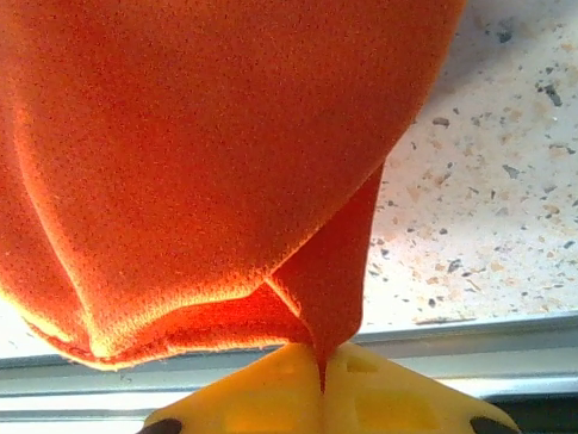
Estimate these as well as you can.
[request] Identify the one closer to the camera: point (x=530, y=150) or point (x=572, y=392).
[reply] point (x=530, y=150)
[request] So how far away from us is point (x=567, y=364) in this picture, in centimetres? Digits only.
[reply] 12
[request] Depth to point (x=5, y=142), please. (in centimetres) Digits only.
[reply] 10
